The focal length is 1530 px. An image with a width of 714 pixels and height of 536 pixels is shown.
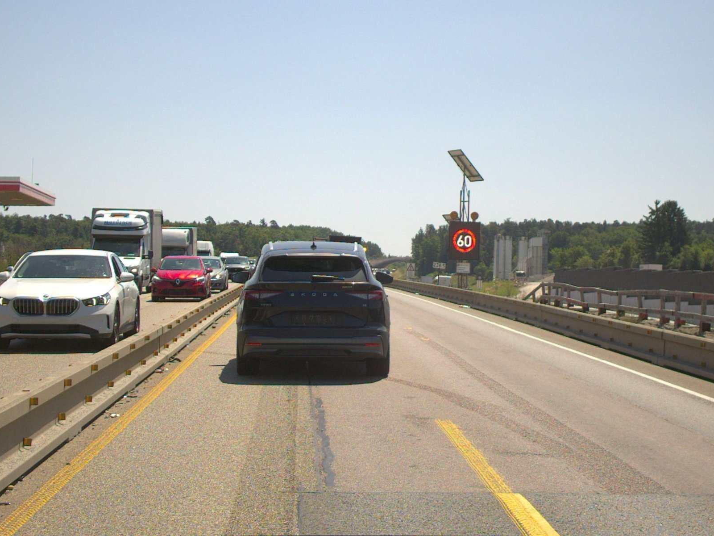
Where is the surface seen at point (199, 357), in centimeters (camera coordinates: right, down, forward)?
(-222, 125, 2152)

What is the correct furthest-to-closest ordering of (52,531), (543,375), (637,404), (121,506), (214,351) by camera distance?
(214,351) > (543,375) > (637,404) > (121,506) > (52,531)

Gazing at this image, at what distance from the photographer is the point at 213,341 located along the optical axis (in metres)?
25.1

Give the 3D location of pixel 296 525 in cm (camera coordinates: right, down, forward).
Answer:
(-33, 142, 852)

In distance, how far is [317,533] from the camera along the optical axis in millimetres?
8221

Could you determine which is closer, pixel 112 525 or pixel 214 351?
pixel 112 525

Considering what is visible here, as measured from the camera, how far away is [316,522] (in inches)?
338

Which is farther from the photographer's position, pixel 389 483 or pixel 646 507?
pixel 389 483

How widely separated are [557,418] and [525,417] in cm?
29

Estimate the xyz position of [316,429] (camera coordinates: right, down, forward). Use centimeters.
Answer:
(-35, 137, 1307)

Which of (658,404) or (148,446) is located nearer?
(148,446)

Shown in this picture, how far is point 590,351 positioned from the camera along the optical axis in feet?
82.0

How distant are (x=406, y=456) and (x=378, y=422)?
229 centimetres

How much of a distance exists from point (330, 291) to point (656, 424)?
4350mm

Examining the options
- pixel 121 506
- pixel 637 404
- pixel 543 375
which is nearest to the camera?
pixel 121 506

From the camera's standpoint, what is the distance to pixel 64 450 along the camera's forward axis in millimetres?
11022

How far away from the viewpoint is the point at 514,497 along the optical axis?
9532mm

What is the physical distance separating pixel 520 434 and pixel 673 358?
10164mm

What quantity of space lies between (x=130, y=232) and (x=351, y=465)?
46.6m

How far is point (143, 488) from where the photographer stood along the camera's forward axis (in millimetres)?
9732

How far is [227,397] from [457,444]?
4.23 meters

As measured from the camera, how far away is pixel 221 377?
18025mm

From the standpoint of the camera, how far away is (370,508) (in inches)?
355
